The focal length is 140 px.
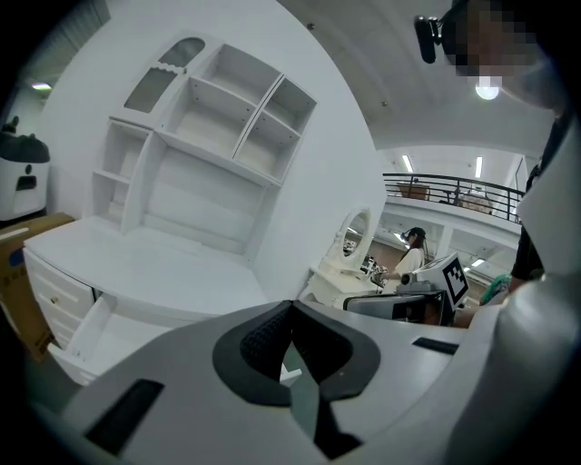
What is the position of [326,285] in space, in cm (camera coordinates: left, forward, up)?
(-32.0, 114.7, -47.0)

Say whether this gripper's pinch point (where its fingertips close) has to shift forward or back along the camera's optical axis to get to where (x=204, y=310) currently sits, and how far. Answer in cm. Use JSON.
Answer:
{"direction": "forward", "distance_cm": 23.9}

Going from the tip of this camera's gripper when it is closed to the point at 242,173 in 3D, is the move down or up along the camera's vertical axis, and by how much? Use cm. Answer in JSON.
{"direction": "up", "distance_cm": 39.8}

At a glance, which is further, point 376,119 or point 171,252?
point 376,119

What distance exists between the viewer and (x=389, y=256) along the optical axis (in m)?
5.200

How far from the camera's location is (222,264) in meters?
0.682

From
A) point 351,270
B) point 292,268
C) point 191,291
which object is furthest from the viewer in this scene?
point 351,270

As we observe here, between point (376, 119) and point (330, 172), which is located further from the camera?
point (376, 119)

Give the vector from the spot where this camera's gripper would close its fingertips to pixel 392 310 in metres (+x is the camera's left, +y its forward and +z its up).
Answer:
(-0.113, 0.017, -0.038)

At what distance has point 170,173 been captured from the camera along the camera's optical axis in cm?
62.0

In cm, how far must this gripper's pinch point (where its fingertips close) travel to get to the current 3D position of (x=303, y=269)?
124.7

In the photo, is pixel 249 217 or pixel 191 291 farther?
pixel 249 217

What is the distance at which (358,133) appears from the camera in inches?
48.09

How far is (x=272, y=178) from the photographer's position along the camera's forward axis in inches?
27.30

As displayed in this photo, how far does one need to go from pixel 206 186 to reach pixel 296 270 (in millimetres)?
1003

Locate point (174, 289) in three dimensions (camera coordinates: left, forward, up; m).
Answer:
(0.383, 0.358, -0.189)

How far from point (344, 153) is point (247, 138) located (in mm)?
928

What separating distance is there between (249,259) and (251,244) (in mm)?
96

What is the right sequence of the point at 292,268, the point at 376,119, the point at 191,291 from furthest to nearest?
the point at 376,119
the point at 292,268
the point at 191,291

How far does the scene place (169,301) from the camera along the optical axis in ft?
0.984

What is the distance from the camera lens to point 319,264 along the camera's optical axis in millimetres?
1403

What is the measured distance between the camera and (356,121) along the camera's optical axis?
1168 mm

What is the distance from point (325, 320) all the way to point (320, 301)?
1.240 meters

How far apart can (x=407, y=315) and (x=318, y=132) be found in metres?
1.290

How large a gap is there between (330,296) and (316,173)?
3.417 ft

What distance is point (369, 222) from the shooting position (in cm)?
161.1

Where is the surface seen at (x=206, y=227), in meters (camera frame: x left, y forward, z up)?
(0.536, 0.802, 0.032)
